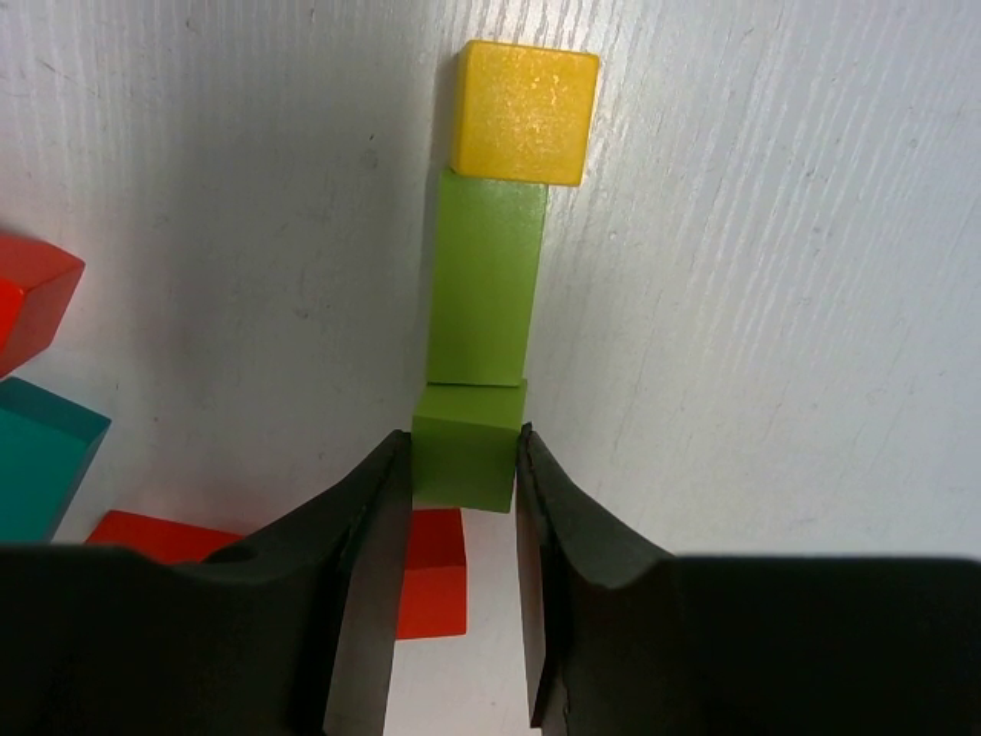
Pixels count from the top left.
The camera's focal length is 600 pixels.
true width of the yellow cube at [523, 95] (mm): 26
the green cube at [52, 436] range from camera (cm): 14
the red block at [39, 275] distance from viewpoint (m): 0.12
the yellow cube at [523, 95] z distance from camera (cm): 11
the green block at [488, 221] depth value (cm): 13
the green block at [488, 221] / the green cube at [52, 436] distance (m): 0.12
